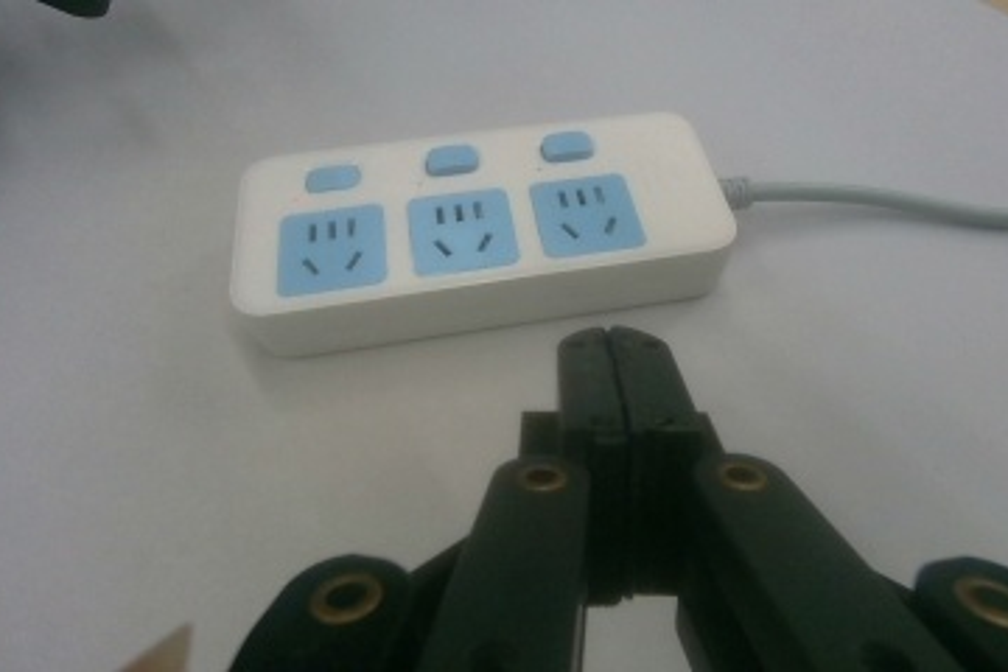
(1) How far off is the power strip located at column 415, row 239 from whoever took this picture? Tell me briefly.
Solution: Close to 0.199 m.
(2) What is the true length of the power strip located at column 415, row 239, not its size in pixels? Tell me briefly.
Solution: I'd put the power strip located at column 415, row 239 at 0.164 m.
